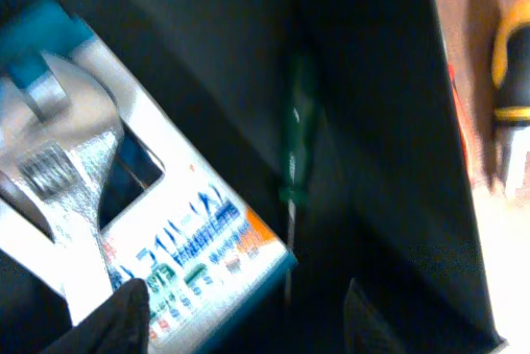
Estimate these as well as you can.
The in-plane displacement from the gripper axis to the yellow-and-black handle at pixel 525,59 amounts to 0.156 m right and 0.049 m up.
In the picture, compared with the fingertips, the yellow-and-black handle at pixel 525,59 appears higher.
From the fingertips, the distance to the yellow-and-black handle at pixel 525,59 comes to 0.213 m.
